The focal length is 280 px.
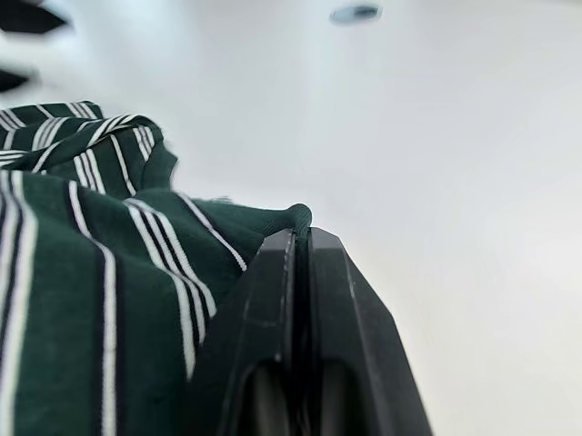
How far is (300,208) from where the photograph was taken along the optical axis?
13.8 centimetres

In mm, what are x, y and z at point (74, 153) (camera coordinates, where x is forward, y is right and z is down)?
(181, -142, -51)

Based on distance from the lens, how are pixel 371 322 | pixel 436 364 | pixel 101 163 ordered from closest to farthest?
1. pixel 371 322
2. pixel 436 364
3. pixel 101 163

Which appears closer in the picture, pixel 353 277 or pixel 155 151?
pixel 353 277

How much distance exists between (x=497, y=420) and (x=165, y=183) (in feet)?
0.645

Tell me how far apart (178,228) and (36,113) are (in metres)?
0.207

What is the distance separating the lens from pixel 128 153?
189mm

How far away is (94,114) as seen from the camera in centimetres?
23.4

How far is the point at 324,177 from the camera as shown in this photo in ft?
0.557

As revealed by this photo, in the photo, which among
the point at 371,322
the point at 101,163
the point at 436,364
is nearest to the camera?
the point at 371,322

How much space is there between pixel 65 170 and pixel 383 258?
19.8 centimetres

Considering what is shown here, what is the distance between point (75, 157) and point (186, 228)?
119mm

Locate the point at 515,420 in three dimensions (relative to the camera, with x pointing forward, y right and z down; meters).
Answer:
(0.092, 0.076, 0.064)

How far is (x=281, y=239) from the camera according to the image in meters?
0.084

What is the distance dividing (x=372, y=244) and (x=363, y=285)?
74mm

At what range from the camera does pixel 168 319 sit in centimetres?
9.5

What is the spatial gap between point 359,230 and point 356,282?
7.8 cm

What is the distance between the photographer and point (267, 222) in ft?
0.428

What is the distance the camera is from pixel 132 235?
0.120m

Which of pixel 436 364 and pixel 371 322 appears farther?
pixel 436 364

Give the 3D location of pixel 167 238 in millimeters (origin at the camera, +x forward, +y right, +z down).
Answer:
(120, -53, 3)

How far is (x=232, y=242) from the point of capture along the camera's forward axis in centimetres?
12.0

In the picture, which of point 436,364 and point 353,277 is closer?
point 353,277
